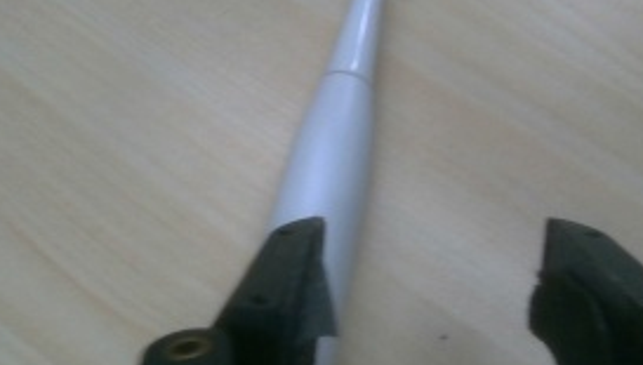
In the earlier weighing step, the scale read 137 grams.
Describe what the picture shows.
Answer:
A long, smooth, light grey tapered object lies on a light wood-grain surface, with black gripper fingers at the bottom of the view.
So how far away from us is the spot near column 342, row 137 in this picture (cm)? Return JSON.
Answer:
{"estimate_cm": 15.8}
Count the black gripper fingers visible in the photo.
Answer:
There are two black gripper fingers visible.
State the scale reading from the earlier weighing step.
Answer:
The scale read 137 grams.
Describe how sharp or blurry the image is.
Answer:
Soft and somewhat blurry.
